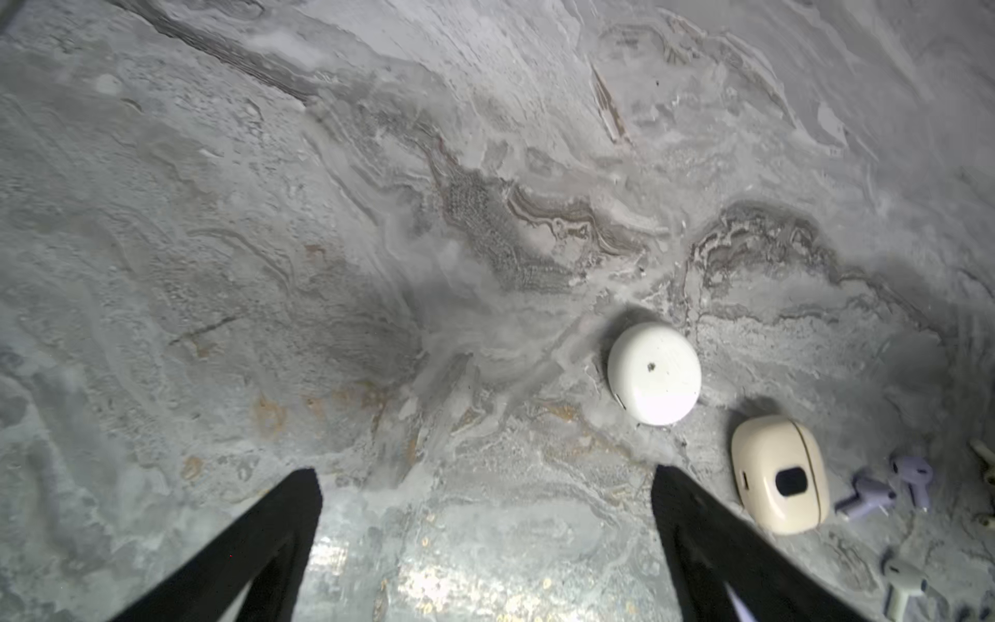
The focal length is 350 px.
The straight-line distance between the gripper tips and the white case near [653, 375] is 12 cm.
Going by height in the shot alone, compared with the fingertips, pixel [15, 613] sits lower.
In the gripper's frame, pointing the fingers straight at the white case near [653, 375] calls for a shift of 8 cm right and 3 cm down.
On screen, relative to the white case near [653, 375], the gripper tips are lower.
